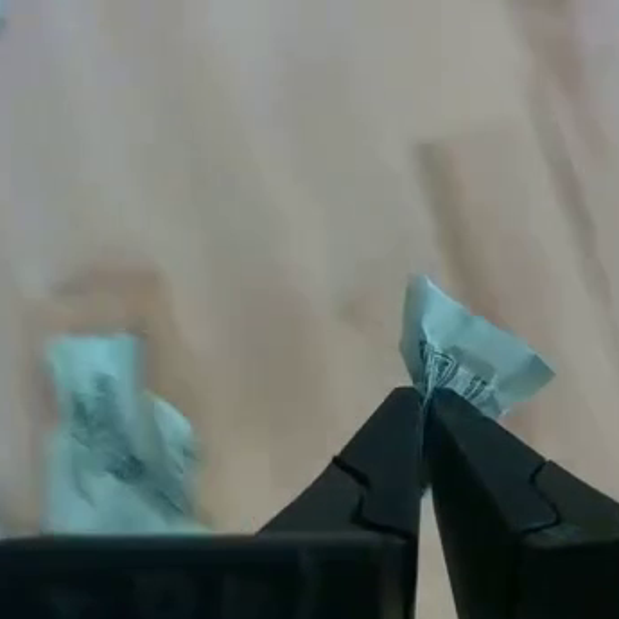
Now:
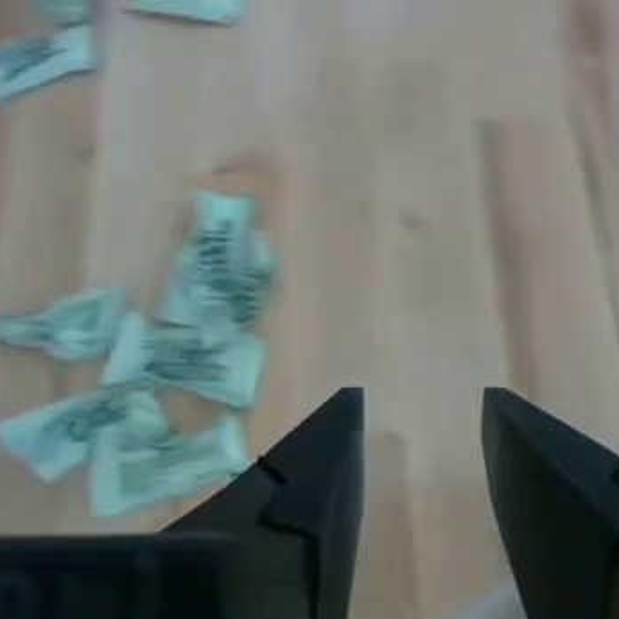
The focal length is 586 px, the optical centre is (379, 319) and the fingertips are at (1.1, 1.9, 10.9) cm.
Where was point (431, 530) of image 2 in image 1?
out of view
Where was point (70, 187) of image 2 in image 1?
out of view
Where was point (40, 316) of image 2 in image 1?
out of view
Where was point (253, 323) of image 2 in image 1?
[188, 505]
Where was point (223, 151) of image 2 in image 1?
[62, 263]
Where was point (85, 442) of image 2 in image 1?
out of view
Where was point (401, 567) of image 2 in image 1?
out of view
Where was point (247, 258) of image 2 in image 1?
[155, 434]
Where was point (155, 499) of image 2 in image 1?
out of view
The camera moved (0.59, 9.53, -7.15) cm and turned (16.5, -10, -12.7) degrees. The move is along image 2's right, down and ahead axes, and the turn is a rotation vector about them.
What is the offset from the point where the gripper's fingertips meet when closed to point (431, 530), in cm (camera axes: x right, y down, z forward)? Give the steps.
Same point in image 1: out of view, so can't triangulate
Depth ≈ 21.2 cm
Right of the camera = (x − centre x) × depth / focal length = (431 − 379) × 21.2 / 586 = 1.9 cm
Down from the camera = (y − centre y) × depth / focal length = (530 − 319) × 21.2 / 586 = 7.6 cm
From the fingertips = (right, down, depth) − fingertips = (1.9, 7.6, 21.2) − (1.1, 1.9, 10.9) = (0.8, 5.7, 10.3) cm
Is that point where the fingertips would close? no
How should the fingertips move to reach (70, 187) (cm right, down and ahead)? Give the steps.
Same point in image 1: out of view, so can't triangulate
Depth ≈ 26.7 cm
Right of the camera = (x − centre x) × depth / focal length = (70 − 379) × 26.7 / 586 = -14.1 cm
Down from the camera = (y − centre y) × depth / focal length = (187 − 319) × 26.7 / 586 = -6.0 cm
From the fingertips = (right, down, depth) − fingertips = (-14.1, -6.0, 26.7) − (1.1, 1.9, 10.9) = (-15.2, -7.9, 15.8) cm
Is that point where the fingertips would close? no
